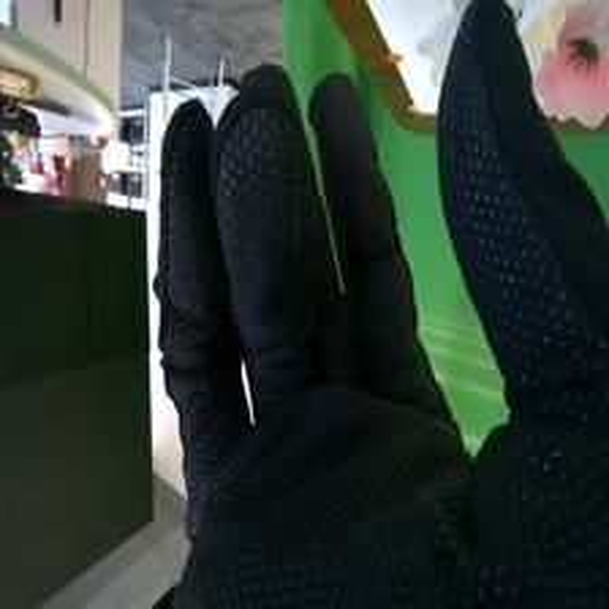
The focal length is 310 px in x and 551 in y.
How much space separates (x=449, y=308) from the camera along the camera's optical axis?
0.687 meters

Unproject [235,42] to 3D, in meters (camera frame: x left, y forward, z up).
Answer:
(0.521, 2.200, 1.051)

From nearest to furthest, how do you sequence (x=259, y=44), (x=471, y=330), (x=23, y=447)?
(x=23, y=447), (x=471, y=330), (x=259, y=44)

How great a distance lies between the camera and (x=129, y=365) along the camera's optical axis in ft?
1.857

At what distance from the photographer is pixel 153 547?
302.6 cm

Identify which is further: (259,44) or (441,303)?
(259,44)

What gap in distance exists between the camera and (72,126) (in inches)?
21.83

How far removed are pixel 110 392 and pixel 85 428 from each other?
4.7cm

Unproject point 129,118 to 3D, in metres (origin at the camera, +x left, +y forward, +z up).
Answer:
(2.183, 3.729, 1.263)

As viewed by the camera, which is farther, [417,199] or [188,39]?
[188,39]

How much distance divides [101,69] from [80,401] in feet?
5.151

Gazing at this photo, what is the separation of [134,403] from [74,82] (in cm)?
32.5

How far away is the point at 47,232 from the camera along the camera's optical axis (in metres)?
0.465

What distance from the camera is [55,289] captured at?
475 mm

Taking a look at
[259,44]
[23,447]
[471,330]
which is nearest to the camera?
[23,447]

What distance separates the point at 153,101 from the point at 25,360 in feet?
10.720

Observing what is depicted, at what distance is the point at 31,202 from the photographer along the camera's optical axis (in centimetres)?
46.6

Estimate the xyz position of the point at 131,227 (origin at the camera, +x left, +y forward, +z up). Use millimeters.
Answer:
(326, 566, 78)

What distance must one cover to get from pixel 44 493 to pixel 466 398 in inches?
30.66

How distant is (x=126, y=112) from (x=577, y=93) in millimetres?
4427

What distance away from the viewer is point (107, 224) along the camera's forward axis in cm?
53.1

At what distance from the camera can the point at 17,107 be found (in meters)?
0.374
